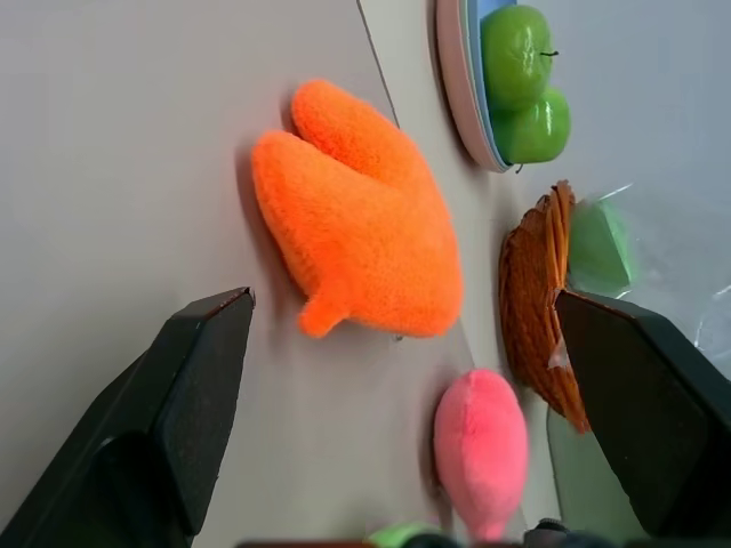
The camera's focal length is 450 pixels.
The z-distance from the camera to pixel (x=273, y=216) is 5.7 in.
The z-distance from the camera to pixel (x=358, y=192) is 6.0 in.
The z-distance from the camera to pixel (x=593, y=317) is 3.4 in.
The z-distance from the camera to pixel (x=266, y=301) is 5.8 in.
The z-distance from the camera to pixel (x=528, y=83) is 14.0 in.
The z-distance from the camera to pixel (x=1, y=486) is 3.4 in.
